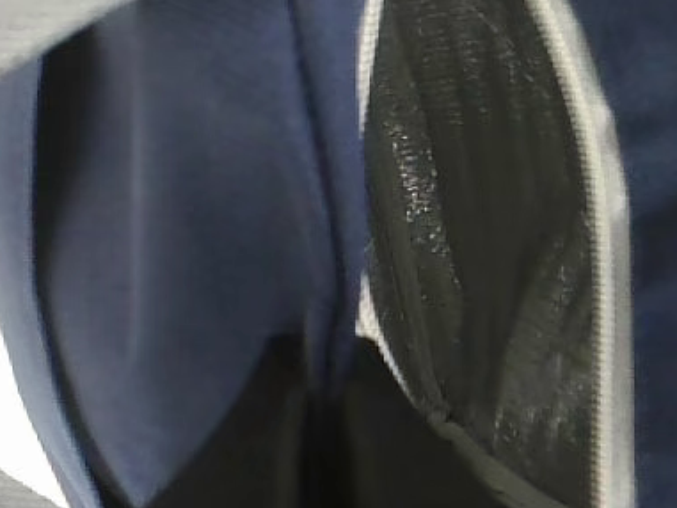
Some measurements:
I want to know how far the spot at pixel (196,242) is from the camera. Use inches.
About 4.9in from the camera.
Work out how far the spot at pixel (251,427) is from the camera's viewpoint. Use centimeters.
It's roughly 9.2cm from the lens.
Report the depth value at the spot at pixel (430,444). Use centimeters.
The camera is 9.1cm from the spot at pixel (430,444).
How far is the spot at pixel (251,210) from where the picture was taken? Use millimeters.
Depth: 117mm.
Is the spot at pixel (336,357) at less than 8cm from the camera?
no
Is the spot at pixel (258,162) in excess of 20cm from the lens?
no
